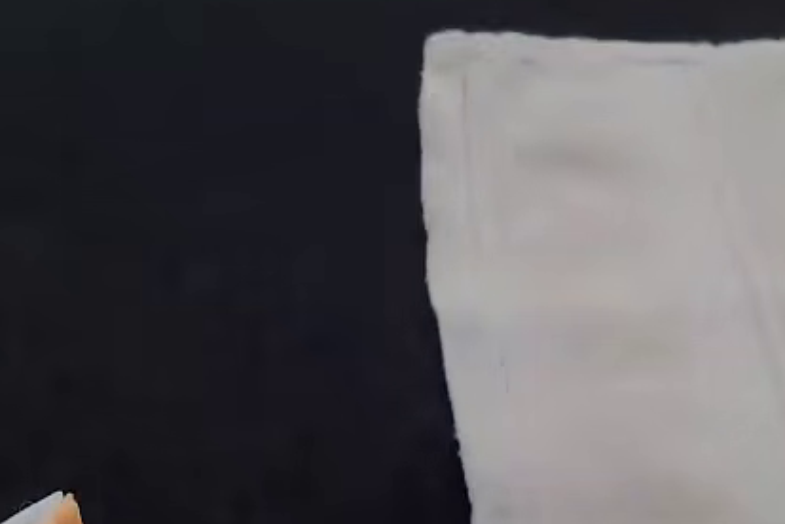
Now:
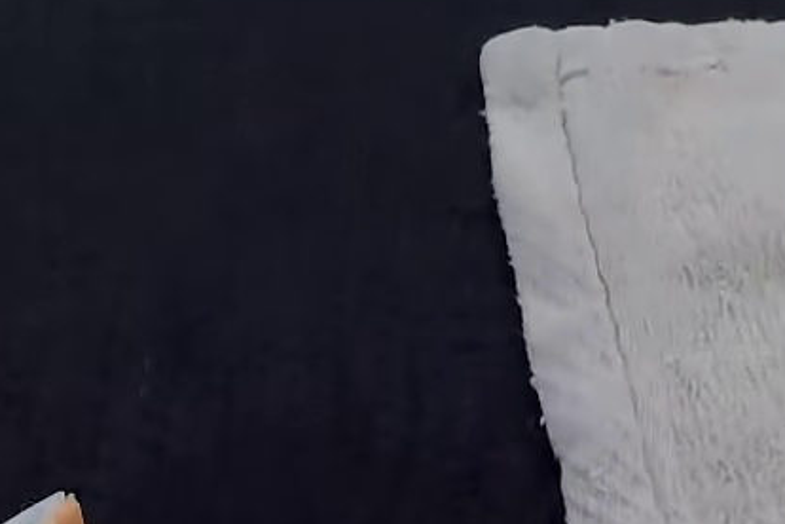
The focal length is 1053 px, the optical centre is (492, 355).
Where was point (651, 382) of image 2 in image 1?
[481, 210]
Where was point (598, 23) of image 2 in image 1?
[492, 31]
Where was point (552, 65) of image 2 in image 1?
[462, 52]
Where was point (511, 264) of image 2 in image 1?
[418, 147]
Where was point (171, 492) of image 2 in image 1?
[220, 234]
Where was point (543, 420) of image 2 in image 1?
[420, 221]
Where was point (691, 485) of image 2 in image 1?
[493, 260]
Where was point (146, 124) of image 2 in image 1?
[230, 56]
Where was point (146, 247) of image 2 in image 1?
[223, 118]
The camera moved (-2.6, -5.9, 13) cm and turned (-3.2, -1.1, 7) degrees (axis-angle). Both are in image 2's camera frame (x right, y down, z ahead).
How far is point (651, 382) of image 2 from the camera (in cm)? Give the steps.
Same point in image 1: (481, 210)
Lens distortion: small
Corrected for the turn = (481, 210) rotated by (3.2, 1.1, -7) degrees = (480, 151)
Disparity in y = 151 - 382 = -231 px
Pixels from centre = 151 - 355 = -204 px
Depth = (focal length * move down - pixels from centre * move ahead) / disparity = (1053 * (-5.9) - (-204) * 13) / (-231) = (-6212.7 - (-2652)) / (-231) = -3560.7 / (-231) = 15.4 cm
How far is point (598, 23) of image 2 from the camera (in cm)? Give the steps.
Same point in image 1: (492, 31)
Lens distortion: too large to triangulate
Estimated depth ~ 18.3 cm
